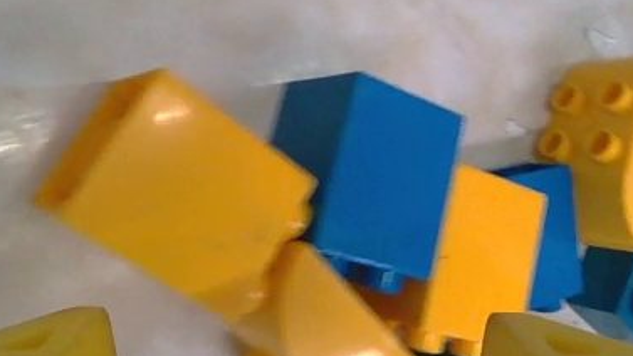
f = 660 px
- Would the centre of the photo get closer to the yellow brick @ (615, 109) if the yellow brick @ (615, 109) were nudged slightly leftward?
A: no
B: yes
- B: yes
- Which sideways direction, right or left, would bring the gripper nearer to the yellow brick @ (615, 109) as the camera sees it?
A: left
B: right
- B: right
